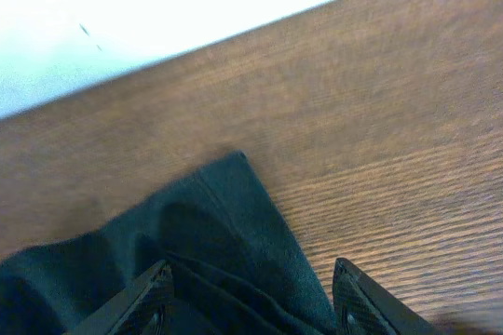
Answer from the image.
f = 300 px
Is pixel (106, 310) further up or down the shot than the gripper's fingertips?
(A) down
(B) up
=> A
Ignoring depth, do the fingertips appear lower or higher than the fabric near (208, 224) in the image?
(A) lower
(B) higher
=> A
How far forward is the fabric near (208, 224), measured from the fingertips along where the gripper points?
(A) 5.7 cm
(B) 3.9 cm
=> B
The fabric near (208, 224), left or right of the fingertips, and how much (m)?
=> left by 0.020 m
